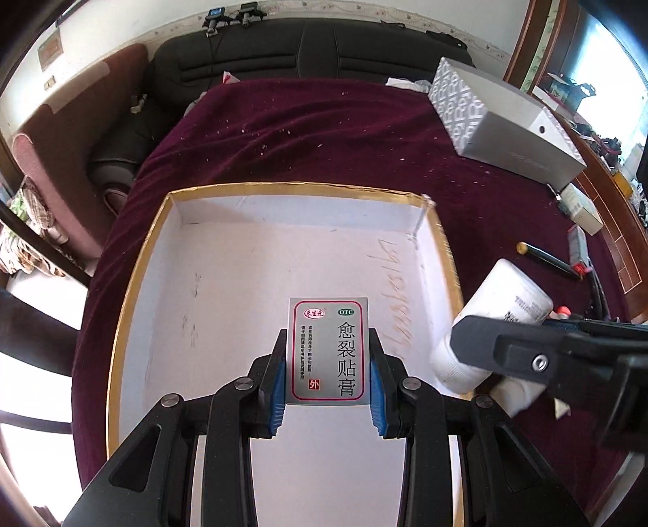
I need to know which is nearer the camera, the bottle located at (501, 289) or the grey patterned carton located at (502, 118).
The bottle, by the look of it.

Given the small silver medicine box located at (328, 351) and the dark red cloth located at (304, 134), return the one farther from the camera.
That would be the dark red cloth.

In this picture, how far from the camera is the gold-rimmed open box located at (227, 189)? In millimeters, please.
I'd estimate 182mm.

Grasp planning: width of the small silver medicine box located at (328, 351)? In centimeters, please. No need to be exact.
It measures about 3cm.

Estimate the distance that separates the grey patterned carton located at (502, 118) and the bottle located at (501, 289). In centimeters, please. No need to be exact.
Roughly 31cm.

